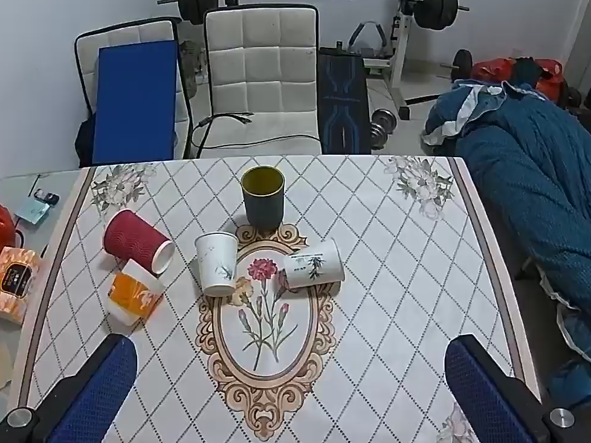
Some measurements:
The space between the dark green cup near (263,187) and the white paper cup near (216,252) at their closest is 5.4 centimeters.
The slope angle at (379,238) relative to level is 0°.
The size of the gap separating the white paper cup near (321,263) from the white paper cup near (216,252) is 7.5 centimeters.
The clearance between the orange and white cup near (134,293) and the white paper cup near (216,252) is 6.2 centimeters.
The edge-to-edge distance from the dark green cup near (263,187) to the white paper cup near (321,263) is 8.9 centimeters.
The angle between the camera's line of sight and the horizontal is 52°.
